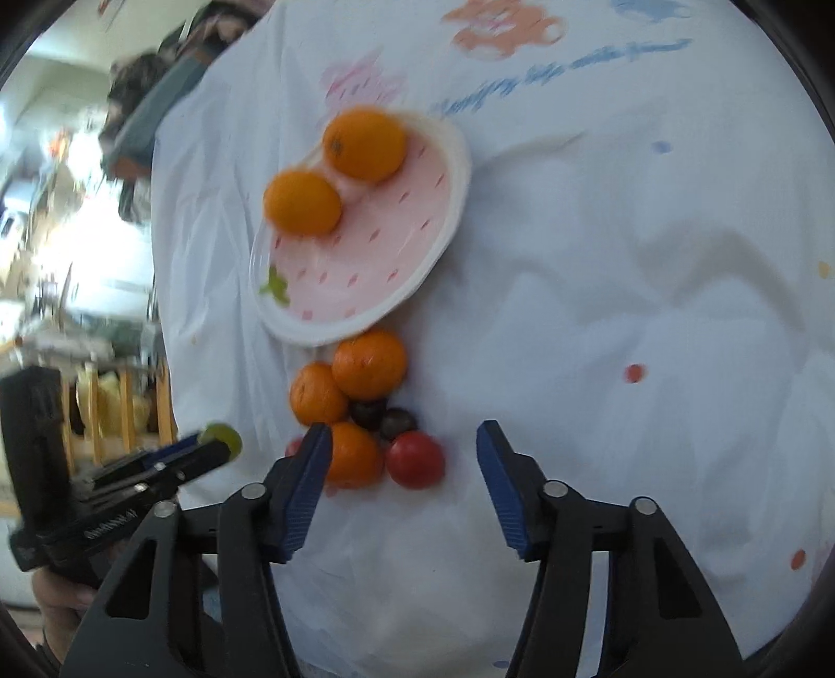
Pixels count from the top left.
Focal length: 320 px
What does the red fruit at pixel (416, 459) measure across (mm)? 32 millimetres
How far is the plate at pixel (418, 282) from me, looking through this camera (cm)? 16.4 centimetres
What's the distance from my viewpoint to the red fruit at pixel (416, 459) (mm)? 155 millimetres
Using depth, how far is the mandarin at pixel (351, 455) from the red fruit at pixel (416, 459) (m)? 0.040 metres
